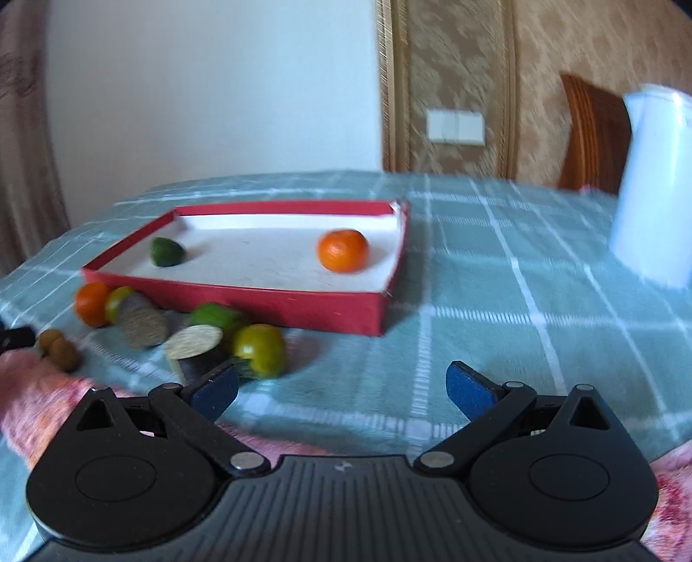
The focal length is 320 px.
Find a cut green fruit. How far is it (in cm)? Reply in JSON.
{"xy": [166, 252], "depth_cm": 30.4}
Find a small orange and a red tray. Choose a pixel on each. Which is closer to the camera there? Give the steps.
Small orange: pixel (342, 250), depth ≈ 26.9 cm
Red tray: pixel (277, 302), depth ≈ 20.9 cm
Comparison: 20.9 < 26.9
Answer: red tray
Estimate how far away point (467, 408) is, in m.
0.109
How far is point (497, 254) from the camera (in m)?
0.309
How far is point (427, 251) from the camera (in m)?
0.319
